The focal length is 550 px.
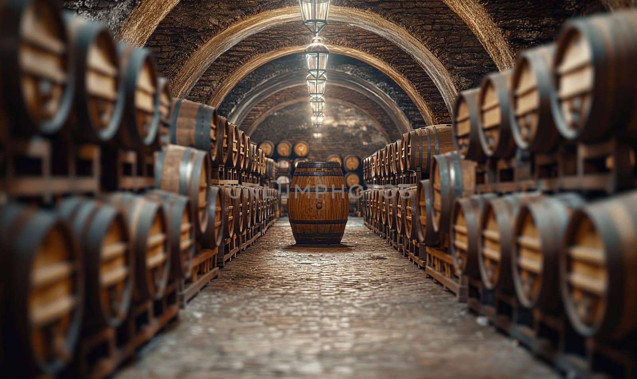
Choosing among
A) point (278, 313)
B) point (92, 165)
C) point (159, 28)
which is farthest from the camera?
point (159, 28)

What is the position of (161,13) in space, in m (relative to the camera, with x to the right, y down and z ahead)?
(-2.03, -2.29, 7.11)

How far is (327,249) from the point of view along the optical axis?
26.1 feet

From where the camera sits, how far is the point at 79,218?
229 centimetres

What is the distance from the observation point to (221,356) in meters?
2.81

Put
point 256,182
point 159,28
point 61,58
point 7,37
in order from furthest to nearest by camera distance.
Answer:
point 256,182, point 159,28, point 61,58, point 7,37

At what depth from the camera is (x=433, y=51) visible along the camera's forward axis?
30.0 feet

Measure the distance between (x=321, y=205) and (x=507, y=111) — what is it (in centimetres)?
491

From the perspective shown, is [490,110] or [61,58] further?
[490,110]

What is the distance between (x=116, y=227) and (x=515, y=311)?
2.20 meters

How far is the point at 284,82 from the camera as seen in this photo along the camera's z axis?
16.8 metres

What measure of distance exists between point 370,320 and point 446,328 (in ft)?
1.66

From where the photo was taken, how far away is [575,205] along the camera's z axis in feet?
8.31

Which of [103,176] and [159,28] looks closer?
[103,176]

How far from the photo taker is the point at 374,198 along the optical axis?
10.1m

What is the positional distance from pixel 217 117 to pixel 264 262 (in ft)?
6.11

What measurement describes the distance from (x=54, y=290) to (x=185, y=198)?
1759mm

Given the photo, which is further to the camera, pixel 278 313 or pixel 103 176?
pixel 278 313

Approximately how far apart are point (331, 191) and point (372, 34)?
18.3 feet

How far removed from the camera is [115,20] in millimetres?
5918

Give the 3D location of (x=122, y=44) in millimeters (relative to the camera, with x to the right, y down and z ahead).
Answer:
(-1086, -803, 3025)

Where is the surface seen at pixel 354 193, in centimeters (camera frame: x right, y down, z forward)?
(131, 14, 1989)

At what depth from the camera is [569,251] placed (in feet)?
7.63
